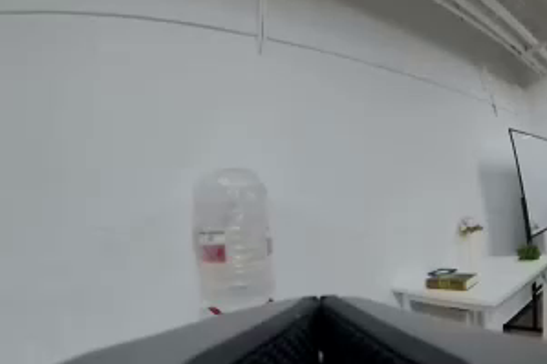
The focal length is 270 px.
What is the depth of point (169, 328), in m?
0.877
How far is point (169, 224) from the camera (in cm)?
96.9
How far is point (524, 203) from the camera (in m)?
1.806
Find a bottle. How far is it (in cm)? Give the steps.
Position in the image: (229, 202)
Opposite edges: (194, 243), (270, 236)
Apparent size = √((270 − 194)² + (243 − 236)²) = 76 px
True size ≈ 25.7 cm
Depth = focal length × true size ÷ apparent size = 270 × 25.7 ÷ 76 = 91.3 cm
